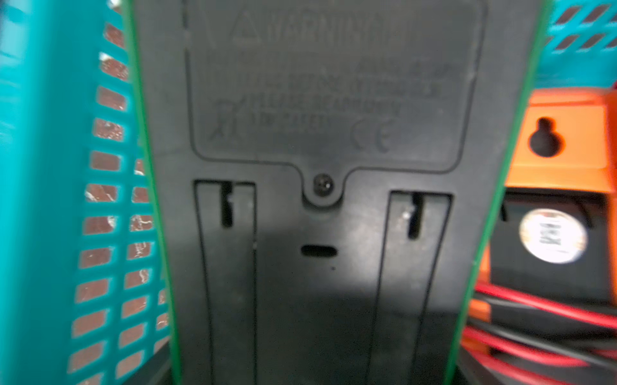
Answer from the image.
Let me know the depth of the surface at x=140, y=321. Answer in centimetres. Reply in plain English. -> Approximately 8.9 centimetres.
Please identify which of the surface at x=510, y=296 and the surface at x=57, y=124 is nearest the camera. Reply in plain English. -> the surface at x=57, y=124
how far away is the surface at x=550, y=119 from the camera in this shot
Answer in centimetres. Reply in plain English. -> The surface at x=550, y=119 sits about 9.1 centimetres away.
